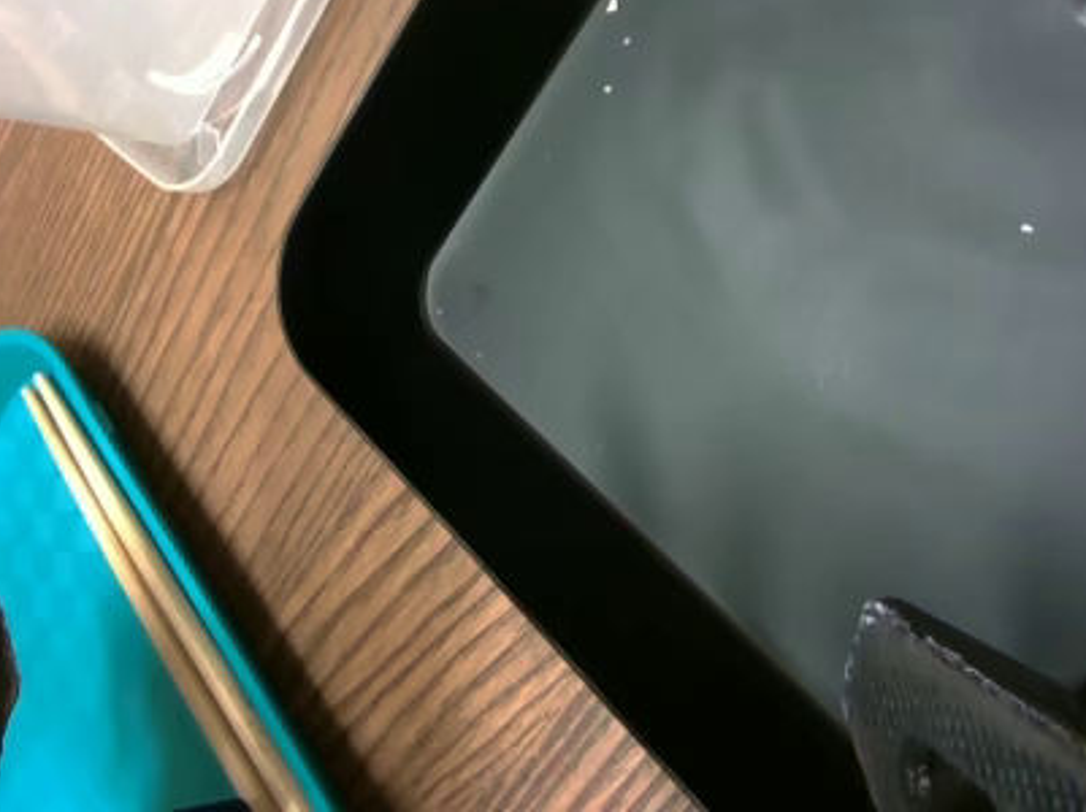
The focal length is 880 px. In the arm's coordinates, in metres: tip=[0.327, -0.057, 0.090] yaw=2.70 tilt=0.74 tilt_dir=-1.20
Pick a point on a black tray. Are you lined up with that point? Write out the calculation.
Black tray: at (867, 244)
Spot straight below the gripper: (700, 516)
Gap right in the picture ≈ 0.032 m
Gap up in the picture ≈ 0.054 m
Picture right, in the arm's axes = (cos(yaw), sin(yaw)) = (cos(2.70), sin(2.70)) = (-0.904, 0.427)
Picture up, in the arm's axes = (-sin(yaw), cos(yaw)) = (-0.427, -0.904)
Move = gap right × picture right + gap up × picture up = 0.032 × (-0.904, 0.427) + 0.054 × (-0.427, -0.904) = (-0.052, -0.035) m
Goal = tip + move = (0.327, -0.057) + (-0.052, -0.035) = (0.275, -0.092) m
Length of the move = √((-0.052)² + (-0.035)²) = 0.063 m
Lined up (within 0.02 m)? 0.063 ≥ 0.02, so no
